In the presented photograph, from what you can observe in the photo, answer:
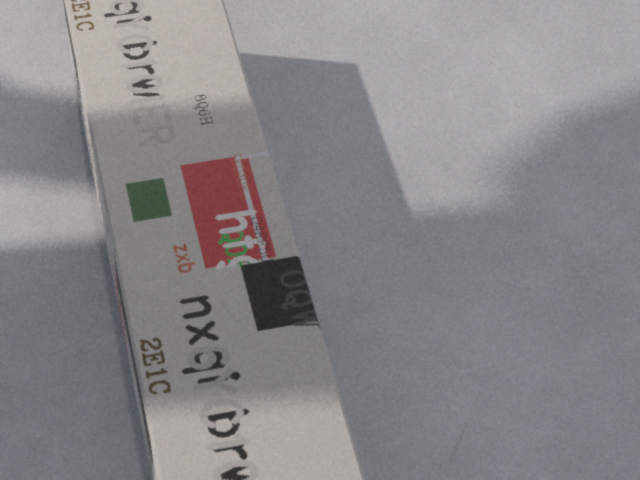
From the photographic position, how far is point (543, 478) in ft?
1.342

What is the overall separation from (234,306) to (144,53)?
9.6 cm

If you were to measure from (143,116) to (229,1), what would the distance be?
0.331 feet

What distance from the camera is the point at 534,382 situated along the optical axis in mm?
429

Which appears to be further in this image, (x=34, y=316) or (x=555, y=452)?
(x=34, y=316)

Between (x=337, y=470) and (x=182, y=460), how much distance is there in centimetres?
3.5

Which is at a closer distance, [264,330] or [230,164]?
[264,330]

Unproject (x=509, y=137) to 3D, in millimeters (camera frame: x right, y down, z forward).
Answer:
(57, -31, 489)

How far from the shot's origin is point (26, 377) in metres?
0.428

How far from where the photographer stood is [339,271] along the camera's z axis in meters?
0.454

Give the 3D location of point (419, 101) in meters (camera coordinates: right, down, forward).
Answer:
(0.031, -0.043, 0.499)

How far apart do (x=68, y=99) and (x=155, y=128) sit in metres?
0.070

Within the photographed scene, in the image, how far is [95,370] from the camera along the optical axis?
1.410ft

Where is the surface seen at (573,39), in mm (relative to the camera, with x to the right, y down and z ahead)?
(81, -64, 519)

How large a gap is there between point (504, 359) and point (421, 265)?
0.039 metres

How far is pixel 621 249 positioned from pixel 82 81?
0.159 metres

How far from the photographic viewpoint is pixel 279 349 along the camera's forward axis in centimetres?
38.9

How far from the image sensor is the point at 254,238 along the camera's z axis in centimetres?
41.2

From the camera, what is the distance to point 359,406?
42.3 centimetres

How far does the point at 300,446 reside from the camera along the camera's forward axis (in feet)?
1.214
